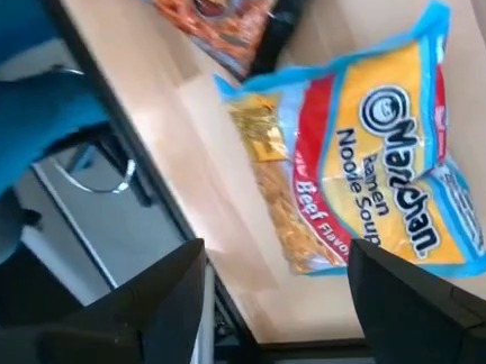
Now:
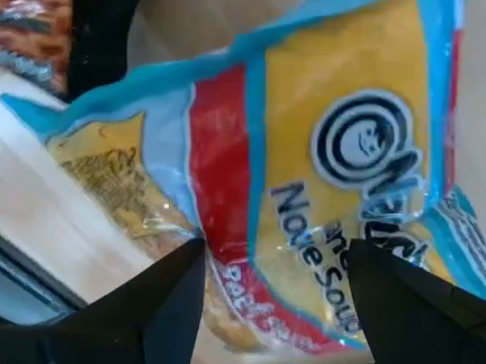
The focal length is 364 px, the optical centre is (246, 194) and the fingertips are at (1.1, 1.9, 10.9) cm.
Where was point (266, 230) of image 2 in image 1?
[331, 157]
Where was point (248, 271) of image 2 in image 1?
[316, 187]
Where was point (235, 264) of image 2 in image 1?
[309, 180]
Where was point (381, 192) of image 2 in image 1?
[395, 141]
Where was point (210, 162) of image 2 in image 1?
[312, 115]
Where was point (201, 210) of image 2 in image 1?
[297, 142]
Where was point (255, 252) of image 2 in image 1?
[323, 174]
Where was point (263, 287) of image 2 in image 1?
[323, 199]
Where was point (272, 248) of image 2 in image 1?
[333, 175]
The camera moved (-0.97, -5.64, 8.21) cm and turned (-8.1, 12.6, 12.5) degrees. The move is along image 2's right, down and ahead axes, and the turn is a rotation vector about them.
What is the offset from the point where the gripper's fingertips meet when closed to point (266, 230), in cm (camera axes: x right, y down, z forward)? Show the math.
Same point in image 1: (331, 157)
Lens distortion: small
Without the rotation = (331, 157) rotated by (8.1, -12.6, -12.5) degrees = (236, 97)
Disparity in y = 97 - 230 = -133 px
Pixels from centre = 97 - 194 = -97 px
Depth = (focal length · move down - pixels from centre · move ahead) / disparity = (364 · (-5.64) - (-97) · 8.21) / (-133) = (-2052.96 - (-796.37)) / (-133) = -1256.59 / (-133) = 9.4 cm
Right of the camera = (x - centre x) · depth / focal length = (266 - 246) · 9.4 / 364 = 0.5 cm
Down from the camera = (y - centre y) · depth / focal length = (230 - 194) · 9.4 / 364 = 0.9 cm
From the fingertips = (right, down, depth) - fingertips = (0.5, 0.9, 9.4) - (1.1, 1.9, 10.9) = (-0.6, -1.0, -1.5) cm
Would closing now pinch that exact spot? maybe
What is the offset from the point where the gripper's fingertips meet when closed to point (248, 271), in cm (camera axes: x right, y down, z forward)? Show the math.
Same point in image 1: (316, 187)
Lens distortion: small
Without the rotation = (316, 187) rotated by (8.1, -12.6, -12.5) degrees = (227, 129)
Disparity in y = 129 - 271 = -142 px
Pixels from centre = 129 - 194 = -65 px
Depth = (focal length · move down - pixels from centre · move ahead) / disparity = (364 · (-5.64) - (-65) · 8.21) / (-142) = (-2052.96 - (-533.65)) / (-142) = -1519.31 / (-142) = 10.7 cm
Right of the camera = (x - centre x) · depth / focal length = (248 - 246) · 10.7 / 364 = 0.1 cm
Down from the camera = (y - centre y) · depth / focal length = (271 - 194) · 10.7 / 364 = 2.3 cm
From the fingertips = (right, down, depth) - fingertips = (0.1, 2.3, 10.7) - (1.1, 1.9, 10.9) = (-1.0, 0.4, -0.2) cm
Would closing now pinch that exact spot? yes
